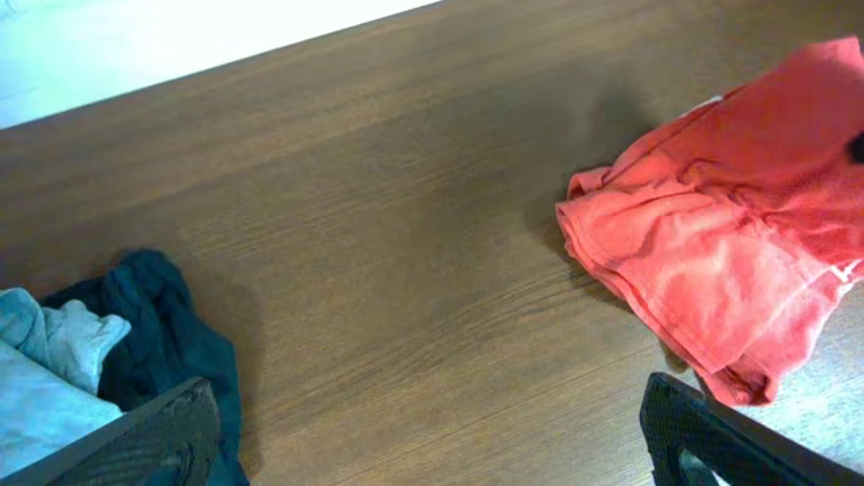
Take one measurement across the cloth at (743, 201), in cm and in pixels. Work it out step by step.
Real size ≈ 24.6 cm
Endpoints: (693, 111), (817, 335)
Size in pixels = √((817 - 693)² + (335 - 111)²) = 256 px
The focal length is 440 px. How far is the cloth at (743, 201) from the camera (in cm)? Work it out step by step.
Distance from the camera = focal length × real size / size in pixels = 440 × 24.6 / 256 = 42.3 cm
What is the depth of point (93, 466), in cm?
6.2
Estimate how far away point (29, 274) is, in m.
0.435
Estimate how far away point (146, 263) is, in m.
0.414
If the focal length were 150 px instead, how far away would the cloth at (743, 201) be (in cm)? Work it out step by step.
Distance from the camera = focal length × real size / size in pixels = 150 × 24.6 / 256 = 14.4 cm
